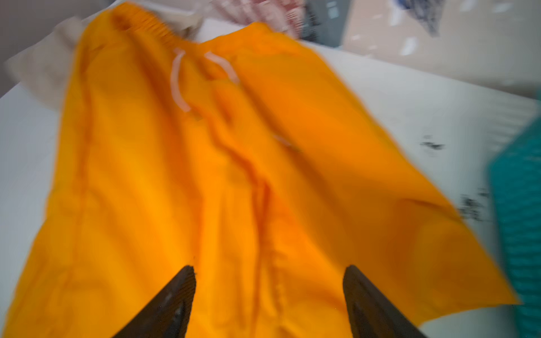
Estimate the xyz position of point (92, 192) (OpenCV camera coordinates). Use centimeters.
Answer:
(-24.6, 3.5, 26.3)

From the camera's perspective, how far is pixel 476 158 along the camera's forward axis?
0.882 ft

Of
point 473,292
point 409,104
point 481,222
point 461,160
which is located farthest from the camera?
point 409,104

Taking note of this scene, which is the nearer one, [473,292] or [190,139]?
[473,292]

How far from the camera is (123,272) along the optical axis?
23.8cm

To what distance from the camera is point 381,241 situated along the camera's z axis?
0.234 m

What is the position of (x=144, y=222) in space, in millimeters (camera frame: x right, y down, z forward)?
(-169, 72, 255)

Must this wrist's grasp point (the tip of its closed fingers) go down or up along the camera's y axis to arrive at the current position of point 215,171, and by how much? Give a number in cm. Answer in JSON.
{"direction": "up", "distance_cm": 4.4}

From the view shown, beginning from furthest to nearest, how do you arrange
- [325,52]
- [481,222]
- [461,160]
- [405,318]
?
[325,52], [461,160], [481,222], [405,318]

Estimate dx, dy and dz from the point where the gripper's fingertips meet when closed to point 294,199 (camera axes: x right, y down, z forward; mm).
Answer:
(31, -11, 138)

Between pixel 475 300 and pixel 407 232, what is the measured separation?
78mm

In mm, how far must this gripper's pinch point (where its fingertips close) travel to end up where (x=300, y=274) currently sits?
153

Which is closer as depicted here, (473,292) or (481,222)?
(473,292)

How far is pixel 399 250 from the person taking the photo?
8.69 inches

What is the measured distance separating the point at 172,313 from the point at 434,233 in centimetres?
25.8

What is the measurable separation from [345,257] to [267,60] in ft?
1.026

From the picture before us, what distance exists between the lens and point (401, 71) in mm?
340

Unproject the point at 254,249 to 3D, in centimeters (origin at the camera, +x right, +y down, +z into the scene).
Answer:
(-1.8, 9.0, 21.6)

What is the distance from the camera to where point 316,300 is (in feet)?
0.696

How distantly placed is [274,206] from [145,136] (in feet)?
0.639

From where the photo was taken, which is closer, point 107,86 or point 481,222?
point 481,222

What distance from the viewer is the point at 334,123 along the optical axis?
0.915ft

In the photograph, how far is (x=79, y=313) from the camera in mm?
224

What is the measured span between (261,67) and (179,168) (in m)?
0.210

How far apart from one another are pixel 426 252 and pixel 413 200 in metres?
0.061

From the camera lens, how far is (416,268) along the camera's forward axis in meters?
0.204

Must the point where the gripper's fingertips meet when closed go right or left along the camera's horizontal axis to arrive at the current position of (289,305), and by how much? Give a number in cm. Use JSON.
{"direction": "right", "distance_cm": 2.2}
